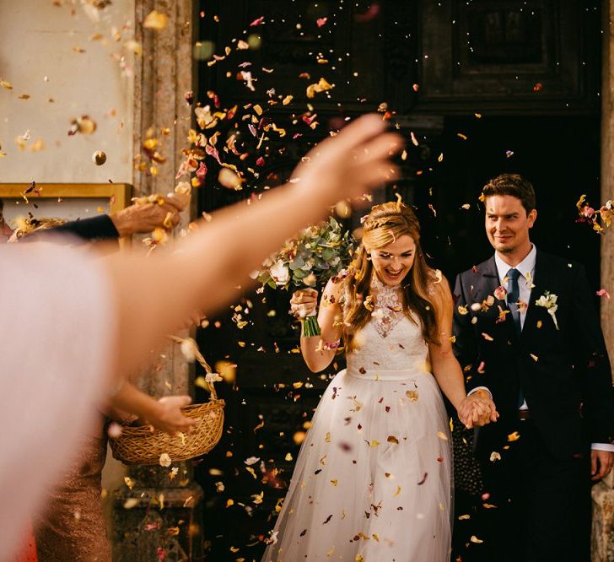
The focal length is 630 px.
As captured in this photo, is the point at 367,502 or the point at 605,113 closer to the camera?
the point at 367,502

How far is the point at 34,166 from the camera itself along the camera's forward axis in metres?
3.96

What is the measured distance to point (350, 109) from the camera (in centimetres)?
408

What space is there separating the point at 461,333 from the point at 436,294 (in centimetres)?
29

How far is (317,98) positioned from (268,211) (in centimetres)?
366

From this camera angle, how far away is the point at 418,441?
126 inches

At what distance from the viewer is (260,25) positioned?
13.3 feet

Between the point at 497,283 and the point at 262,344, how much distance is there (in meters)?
1.54

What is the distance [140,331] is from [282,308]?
3.66 meters

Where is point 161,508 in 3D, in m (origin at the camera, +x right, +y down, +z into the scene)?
(-0.87, 1.35, 3.78)

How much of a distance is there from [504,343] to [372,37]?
2.11 meters

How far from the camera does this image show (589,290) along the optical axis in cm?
344

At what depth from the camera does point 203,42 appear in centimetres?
406

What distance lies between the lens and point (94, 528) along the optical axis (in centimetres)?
288

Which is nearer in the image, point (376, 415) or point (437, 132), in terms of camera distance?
point (376, 415)

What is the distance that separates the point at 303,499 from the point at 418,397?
810 mm

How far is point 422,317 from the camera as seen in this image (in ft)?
11.2

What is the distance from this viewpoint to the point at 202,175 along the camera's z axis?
4.02 meters

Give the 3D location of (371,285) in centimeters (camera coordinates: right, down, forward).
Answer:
(36, 3, 352)

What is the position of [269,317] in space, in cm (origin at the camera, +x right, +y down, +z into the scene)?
(-25, 24, 416)
